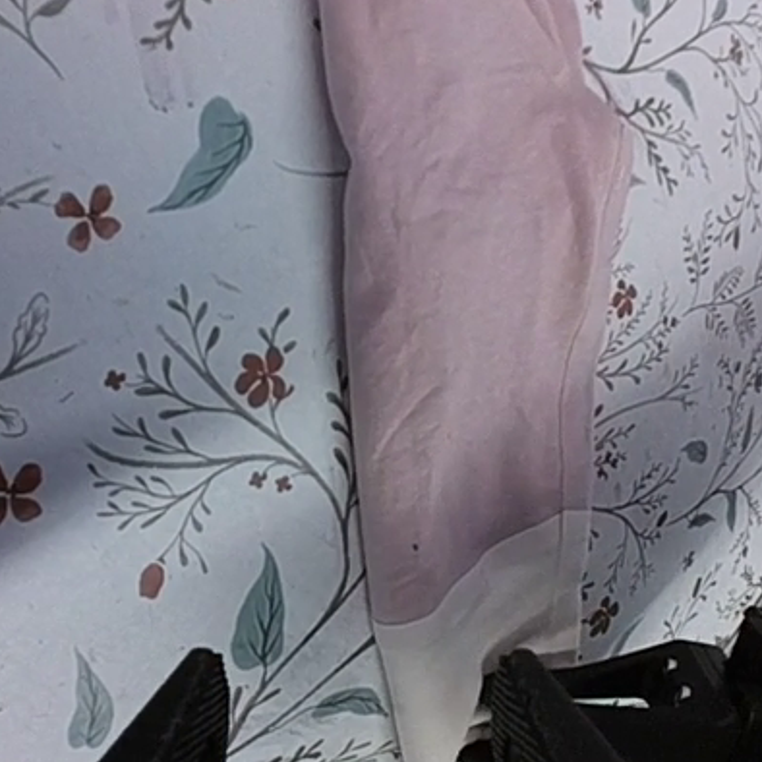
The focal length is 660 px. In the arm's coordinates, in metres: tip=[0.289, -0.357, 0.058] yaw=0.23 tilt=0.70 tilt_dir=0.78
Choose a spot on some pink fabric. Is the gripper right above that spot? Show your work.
Pink fabric: at (488, 180)
Going straight down, the gripper lands at: (219, 563)
Gap right in the image ≈ 0.072 m
Gap up in the image ≈ 0.087 m
Image right, in the arm's axes = (cos(yaw), sin(yaw)) = (cos(0.23), sin(0.23)) = (0.974, 0.228)
Image up, in the arm's axes = (-sin(yaw), cos(yaw)) = (-0.228, 0.974)
Move = gap right * image right + gap up * image up = 0.072 * (0.974, 0.228) + 0.087 * (-0.228, 0.974) = (0.050, 0.101) m
New position = tip + move = (0.289, -0.357) + (0.050, 0.101) = (0.339, -0.256) m
Distance to move = sqrt(0.050^2 + 0.101^2) = 0.113 m
Lined up (within 0.02 m)? 0.113 >= 0.02, so no
